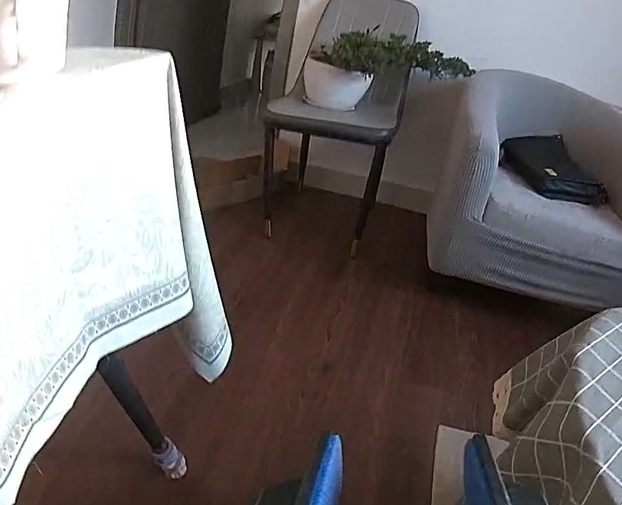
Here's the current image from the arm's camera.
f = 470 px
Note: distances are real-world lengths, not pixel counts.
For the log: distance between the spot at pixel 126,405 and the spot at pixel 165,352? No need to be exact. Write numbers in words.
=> Forty-three centimetres
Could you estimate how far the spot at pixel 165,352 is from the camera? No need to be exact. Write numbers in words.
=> One hundred nine centimetres
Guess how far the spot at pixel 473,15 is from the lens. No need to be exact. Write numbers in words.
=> One hundred forty-eight centimetres
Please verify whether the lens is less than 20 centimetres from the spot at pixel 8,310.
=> No
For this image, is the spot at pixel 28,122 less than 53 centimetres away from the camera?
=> Yes
